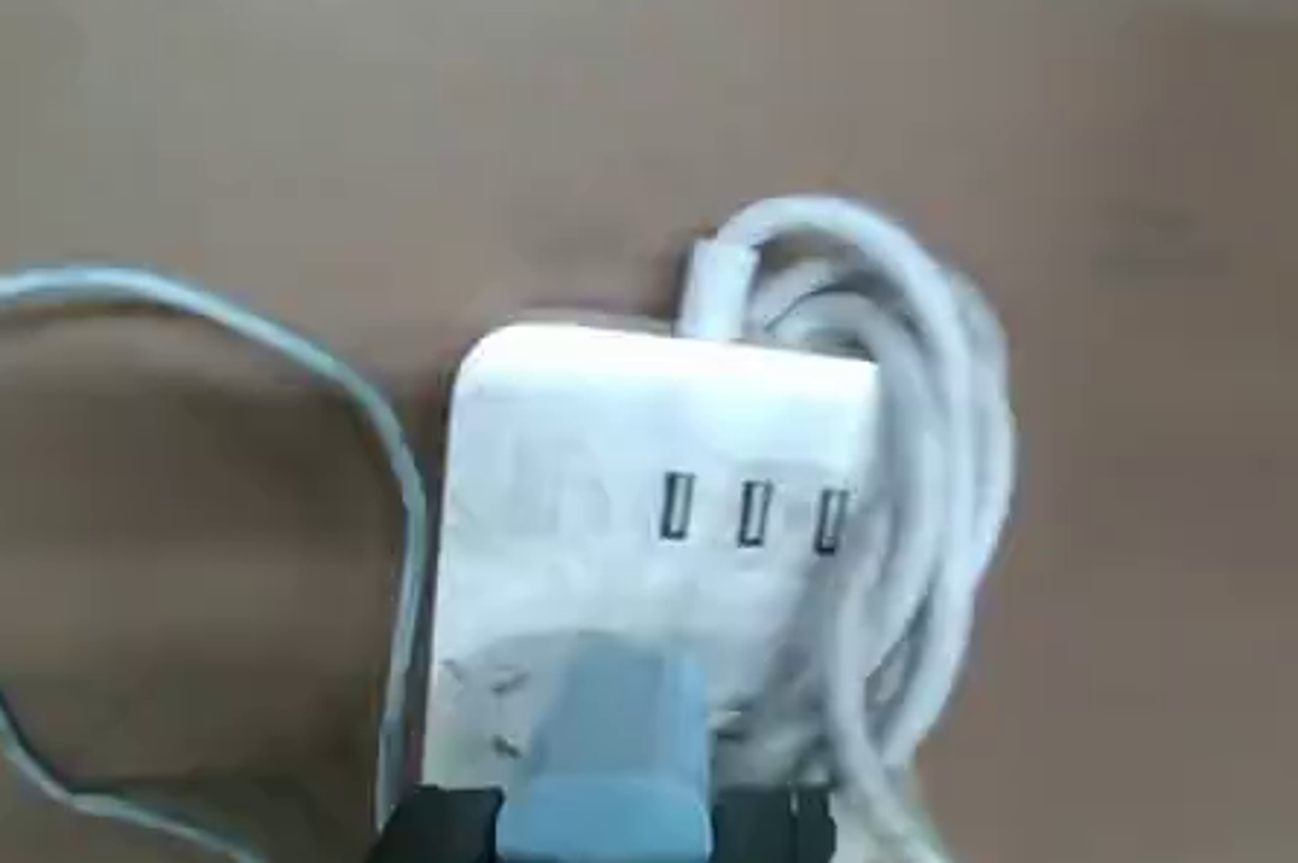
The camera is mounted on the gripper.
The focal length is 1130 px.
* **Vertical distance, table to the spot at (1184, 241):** 0 inches
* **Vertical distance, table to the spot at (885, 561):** 2 inches
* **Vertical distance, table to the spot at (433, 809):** 4 inches
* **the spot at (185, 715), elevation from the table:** 0 inches
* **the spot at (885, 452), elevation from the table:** 2 inches
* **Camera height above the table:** 8 inches
